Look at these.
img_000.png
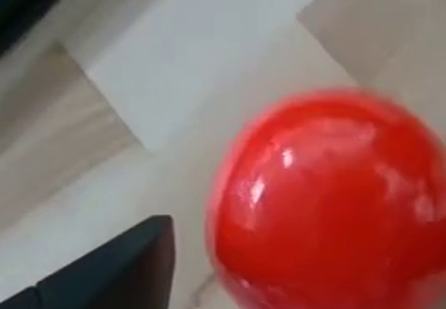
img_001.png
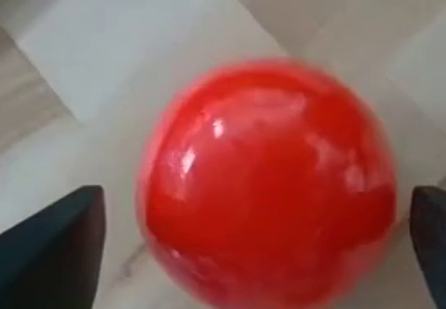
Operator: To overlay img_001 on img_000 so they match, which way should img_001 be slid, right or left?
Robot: right
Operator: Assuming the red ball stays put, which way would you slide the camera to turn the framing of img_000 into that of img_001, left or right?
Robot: right
